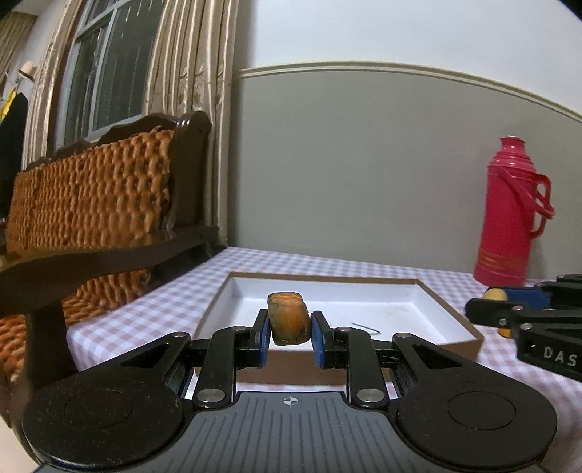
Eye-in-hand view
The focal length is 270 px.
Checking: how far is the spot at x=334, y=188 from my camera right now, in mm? 718mm.
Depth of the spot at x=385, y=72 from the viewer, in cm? 59.9cm.
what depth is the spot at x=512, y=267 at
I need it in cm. 47.5cm.
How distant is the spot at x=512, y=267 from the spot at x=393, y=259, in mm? 332mm.
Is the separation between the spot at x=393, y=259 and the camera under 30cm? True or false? False.
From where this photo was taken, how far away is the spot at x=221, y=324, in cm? 34.0cm.
